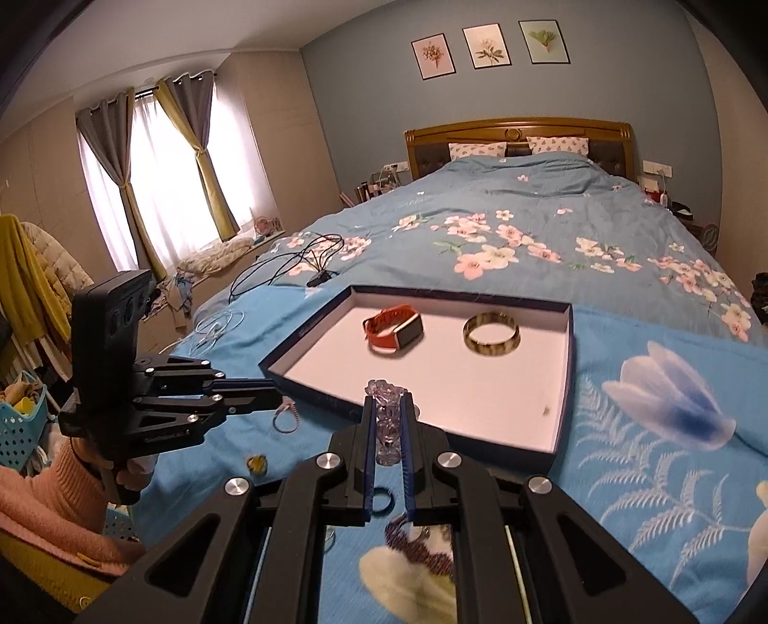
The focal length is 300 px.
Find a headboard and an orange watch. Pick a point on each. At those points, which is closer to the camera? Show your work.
Headboard: at (598, 131), depth ≈ 123.8 cm
Orange watch: at (409, 332), depth ≈ 32.2 cm
Depths: 32.2 < 123.8
Closer to the camera: orange watch
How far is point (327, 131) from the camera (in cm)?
246.9
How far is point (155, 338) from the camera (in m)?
1.63
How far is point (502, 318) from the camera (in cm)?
31.8
